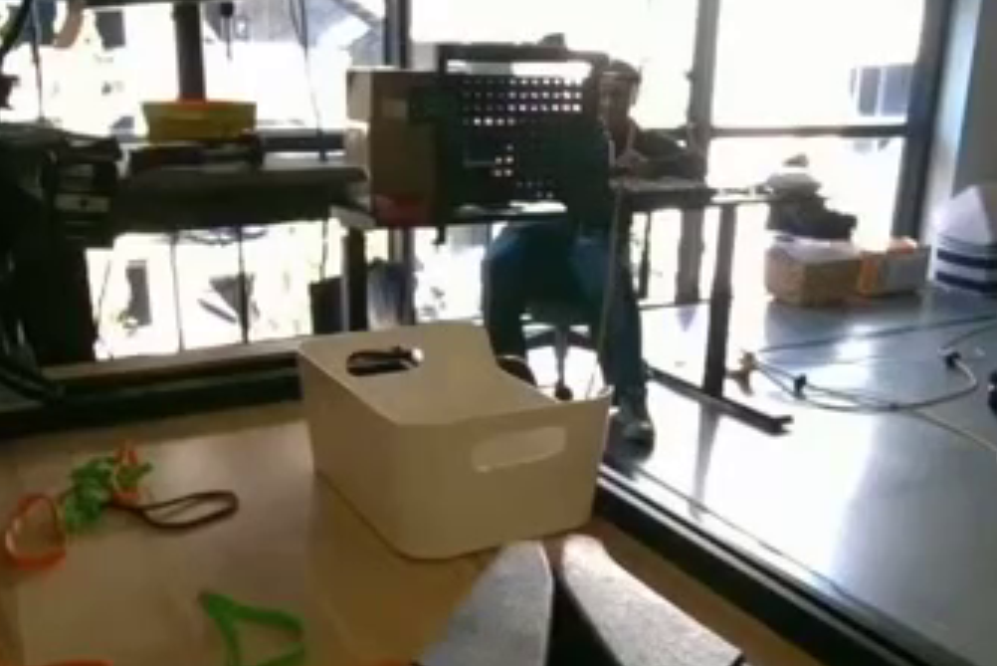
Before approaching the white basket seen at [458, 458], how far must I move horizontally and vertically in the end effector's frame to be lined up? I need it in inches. 0.6 inches left, then 5.5 inches down
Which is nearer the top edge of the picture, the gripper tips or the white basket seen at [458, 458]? the white basket seen at [458, 458]
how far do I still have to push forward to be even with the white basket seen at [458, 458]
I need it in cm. 36.7 centimetres
